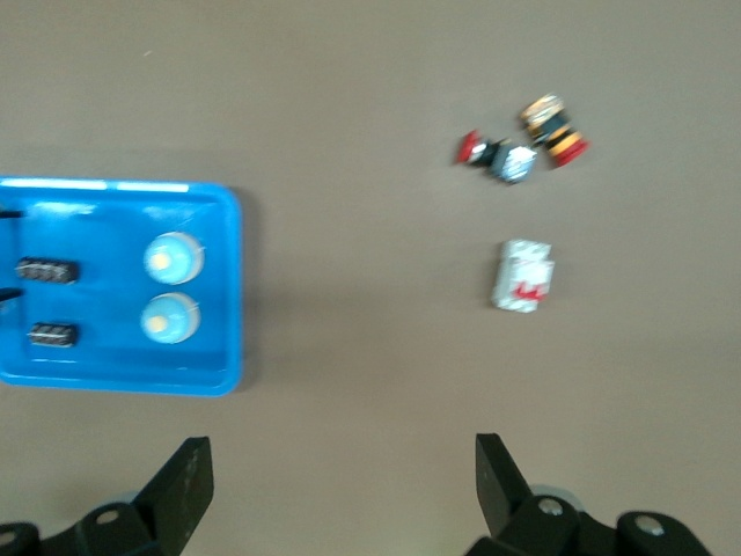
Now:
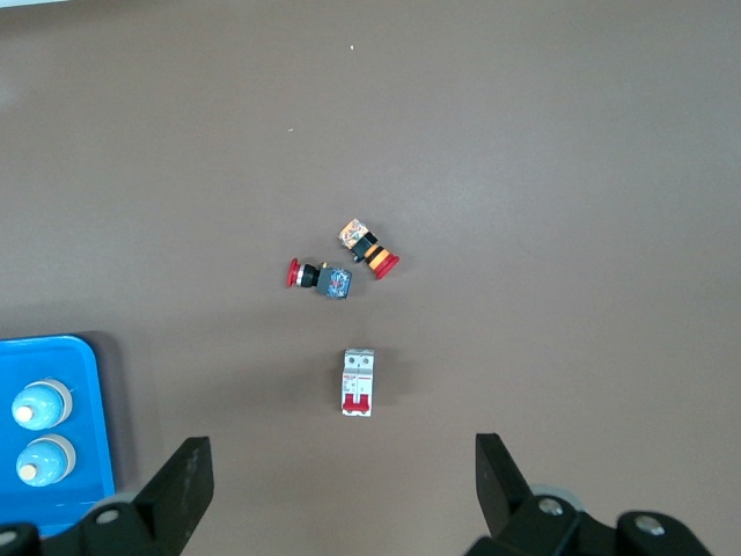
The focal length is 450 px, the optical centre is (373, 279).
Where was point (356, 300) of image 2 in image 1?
[528, 188]
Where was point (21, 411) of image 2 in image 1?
[158, 258]
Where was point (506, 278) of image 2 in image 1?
[695, 185]
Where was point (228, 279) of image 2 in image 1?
[391, 147]
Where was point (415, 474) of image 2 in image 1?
[555, 385]
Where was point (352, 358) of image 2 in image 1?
[524, 245]
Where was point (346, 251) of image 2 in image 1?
[526, 133]
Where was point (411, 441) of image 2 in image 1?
[558, 350]
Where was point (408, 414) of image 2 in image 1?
[560, 320]
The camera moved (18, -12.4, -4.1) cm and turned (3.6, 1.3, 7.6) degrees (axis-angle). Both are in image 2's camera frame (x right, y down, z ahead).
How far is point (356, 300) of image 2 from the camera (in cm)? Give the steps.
Match in image 1: (528, 188)
Lens distortion: small
Corrected for the turn = (528, 188) rotated by (-3.6, -1.3, -7.6) degrees = (504, 199)
Disparity in x = 504 − 356 = 148 px
Pixels from centre = 504 − 373 = 131 px
Depth = (focal length × move right − pixels from centre × move ahead) / disparity = (450 × 18 − 131 × (-4.1)) / 148 = (8100 − (-537.1)) / 148 = 8637.1 / 148 = 58.4 cm
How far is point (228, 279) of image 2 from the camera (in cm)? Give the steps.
Match in image 1: (391, 147)
Lens distortion: small
Corrected for the turn = (391, 147) rotated by (-3.6, -1.3, -7.6) degrees = (365, 177)
Disparity in x = 365 − 228 = 137 px
Pixels from centre = 365 − 373 = -8 px
Depth = (focal length × move right − pixels from centre × move ahead) / disparity = (450 × 18 − (-8) × (-4.1)) / 137 = (8100 − 32.8) / 137 = 8067.2 / 137 = 58.9 cm
